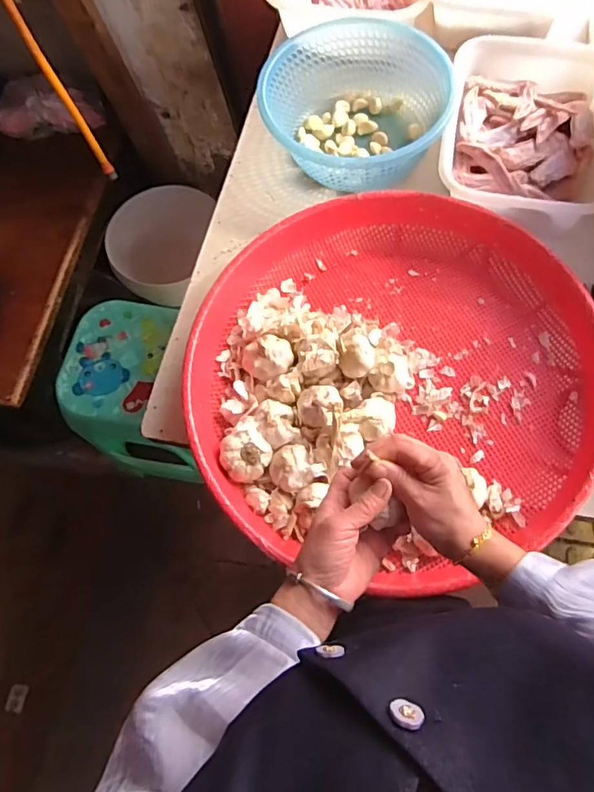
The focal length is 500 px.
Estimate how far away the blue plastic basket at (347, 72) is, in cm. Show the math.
Edge pixels: (257, 104), (452, 104)
Real size ~ 29.5 cm
Size in pixels = 452 - 257 = 195 px
Depth = focal length * real size / size in pixels = 500 * 29.5 / 195 = 75.6 cm
